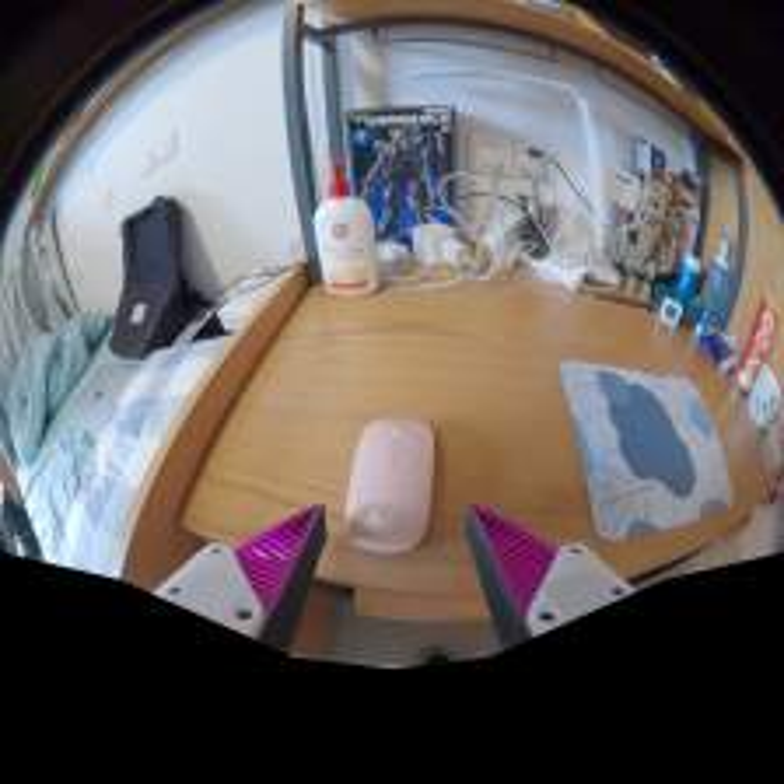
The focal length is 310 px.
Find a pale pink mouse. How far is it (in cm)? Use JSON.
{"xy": [390, 484], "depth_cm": 21.0}
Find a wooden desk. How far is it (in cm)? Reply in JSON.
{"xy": [456, 369], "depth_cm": 32.3}
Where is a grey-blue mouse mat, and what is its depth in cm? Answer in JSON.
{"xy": [649, 439], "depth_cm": 23.3}
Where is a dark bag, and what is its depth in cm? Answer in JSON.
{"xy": [155, 274], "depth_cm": 62.7}
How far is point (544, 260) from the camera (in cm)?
45.4
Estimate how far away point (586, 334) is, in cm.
35.8
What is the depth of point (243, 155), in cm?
48.8
